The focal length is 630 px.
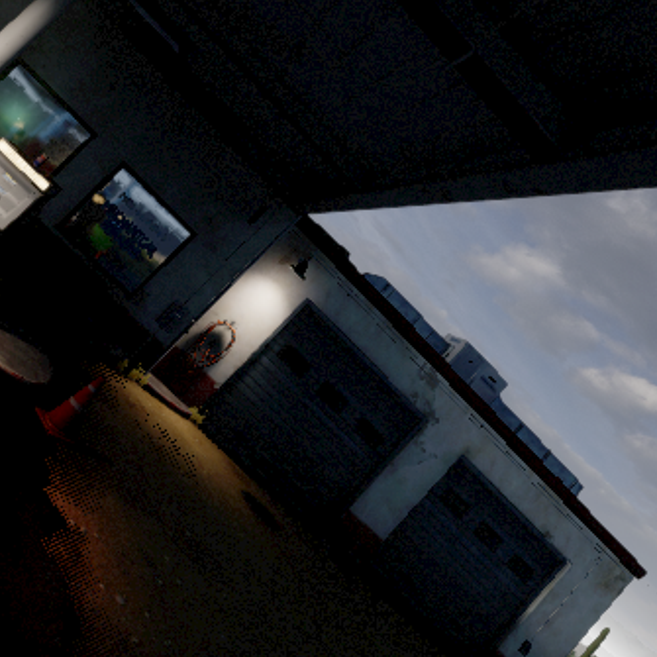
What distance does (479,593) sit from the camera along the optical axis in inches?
562

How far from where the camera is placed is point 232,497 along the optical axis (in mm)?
10121

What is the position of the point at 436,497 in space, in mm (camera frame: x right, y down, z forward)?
(2154, 3377, 13670)

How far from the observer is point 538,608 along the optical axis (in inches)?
571

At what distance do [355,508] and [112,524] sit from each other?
7.88m

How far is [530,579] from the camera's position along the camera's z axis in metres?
14.6

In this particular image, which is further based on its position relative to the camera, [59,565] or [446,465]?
[446,465]

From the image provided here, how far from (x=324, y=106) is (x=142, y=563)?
4718 mm

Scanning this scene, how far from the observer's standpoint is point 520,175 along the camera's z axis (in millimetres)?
3917

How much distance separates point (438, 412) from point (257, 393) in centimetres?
370

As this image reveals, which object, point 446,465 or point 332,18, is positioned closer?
point 332,18

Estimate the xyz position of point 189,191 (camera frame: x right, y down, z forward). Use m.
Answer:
(-2.39, -2.36, 10.32)

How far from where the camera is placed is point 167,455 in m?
8.89

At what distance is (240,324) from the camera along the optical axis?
38.8 ft

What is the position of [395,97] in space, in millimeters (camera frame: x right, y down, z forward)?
(535, -1907, 5000)

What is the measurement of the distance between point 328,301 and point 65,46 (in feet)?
21.2

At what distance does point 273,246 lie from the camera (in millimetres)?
11751

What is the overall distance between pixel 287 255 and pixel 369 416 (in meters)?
3.69

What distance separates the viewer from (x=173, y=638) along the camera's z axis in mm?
5132

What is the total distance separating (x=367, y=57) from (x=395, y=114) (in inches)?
25.0
